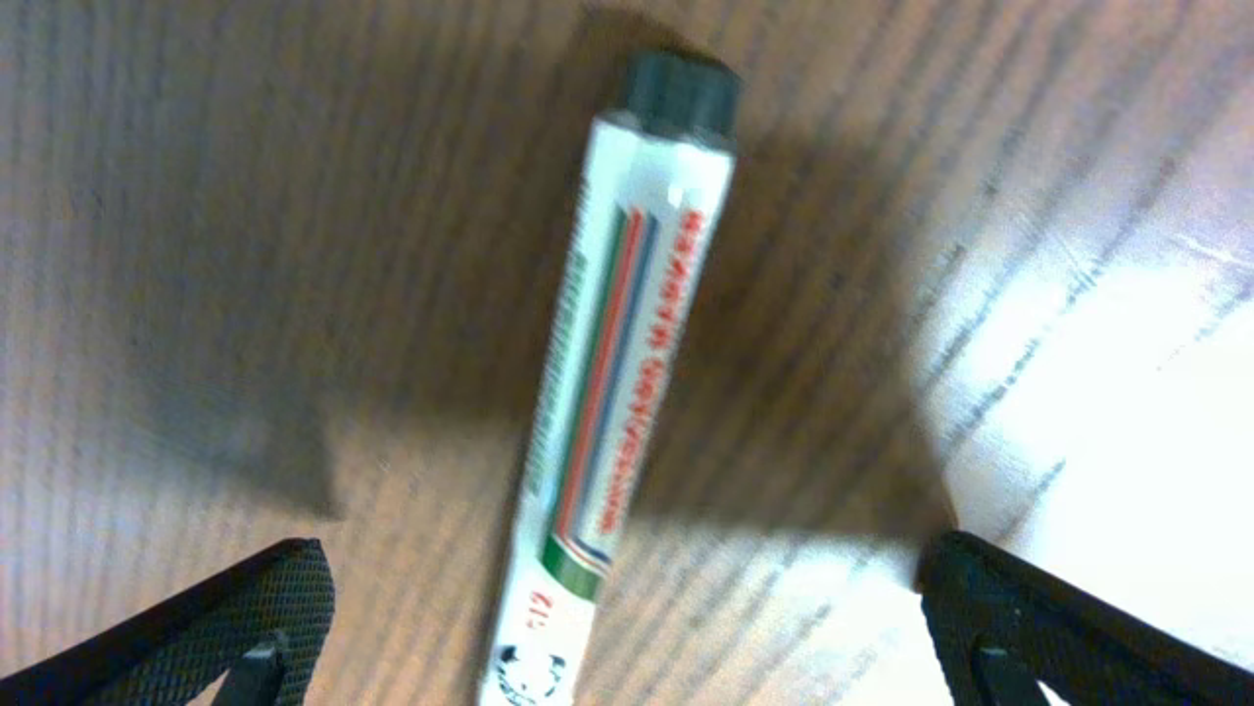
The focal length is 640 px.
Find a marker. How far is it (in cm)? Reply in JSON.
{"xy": [659, 159], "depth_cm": 6.7}
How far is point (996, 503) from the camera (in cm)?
9.0
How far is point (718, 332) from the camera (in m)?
0.087
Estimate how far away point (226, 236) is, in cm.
9.3
